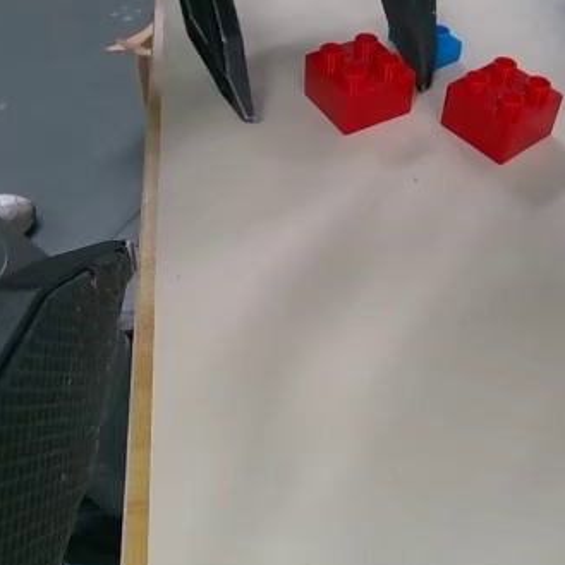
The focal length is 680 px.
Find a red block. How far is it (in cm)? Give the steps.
Pixel: (502, 110)
Endpoints: (462, 79), (545, 137)
Span in the image = √((545 - 462)² + (137 - 79)²) = 101 px
True span ≈ 3.8 cm
Distance from the camera = focal length · true span / span in the image = 680 · 3.8 / 101 = 25.6 cm
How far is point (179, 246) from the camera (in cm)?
21.2
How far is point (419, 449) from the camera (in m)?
0.17
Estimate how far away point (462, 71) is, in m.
0.28
